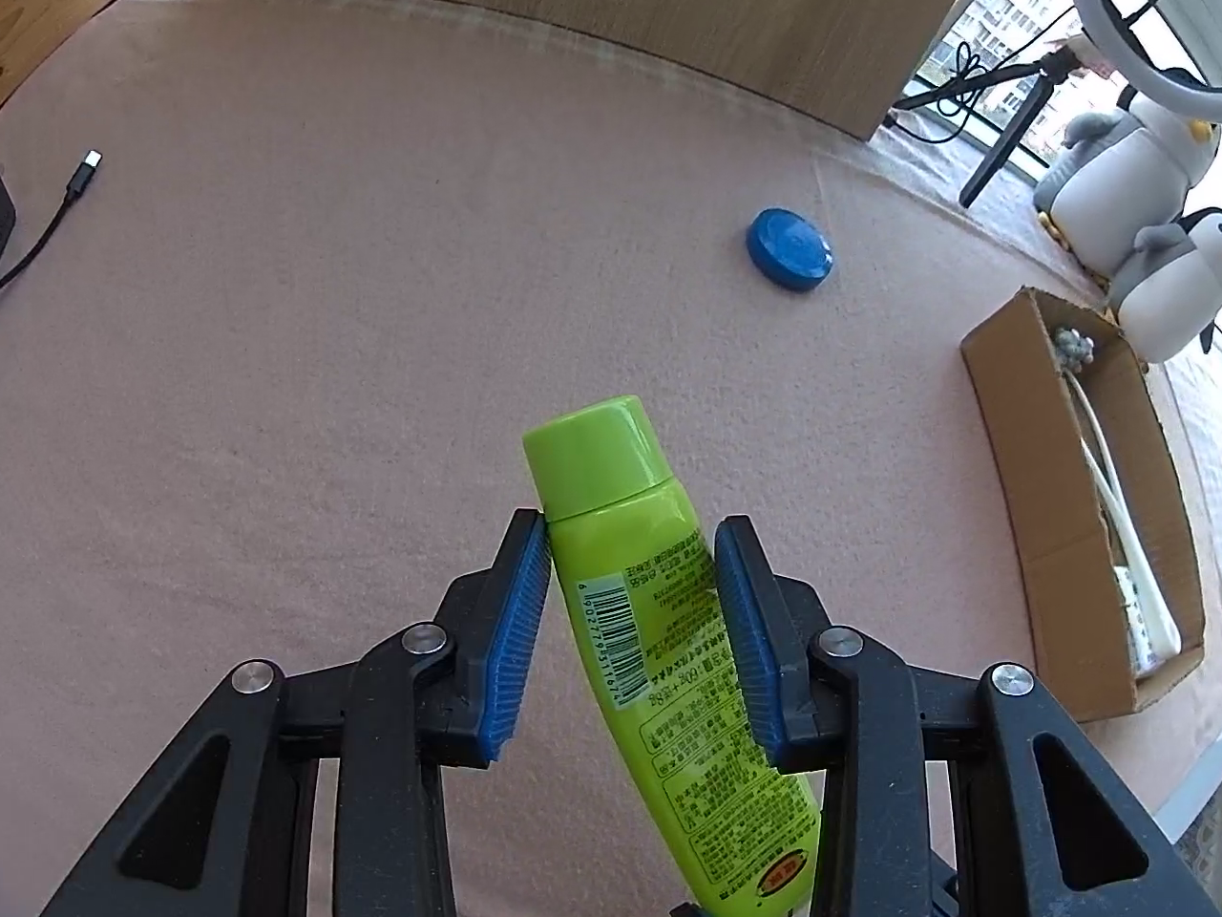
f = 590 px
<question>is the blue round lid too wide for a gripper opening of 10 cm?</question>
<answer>No</answer>
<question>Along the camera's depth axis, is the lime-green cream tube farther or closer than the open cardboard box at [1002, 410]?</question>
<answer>closer</answer>
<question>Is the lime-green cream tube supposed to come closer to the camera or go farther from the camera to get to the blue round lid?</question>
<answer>farther</answer>
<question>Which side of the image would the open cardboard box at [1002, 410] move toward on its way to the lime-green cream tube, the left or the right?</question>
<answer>left</answer>
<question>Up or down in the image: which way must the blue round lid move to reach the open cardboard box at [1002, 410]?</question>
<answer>down</answer>
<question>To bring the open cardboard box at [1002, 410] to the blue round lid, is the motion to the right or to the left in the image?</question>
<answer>left</answer>
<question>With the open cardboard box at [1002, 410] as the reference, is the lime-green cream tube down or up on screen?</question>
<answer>down</answer>
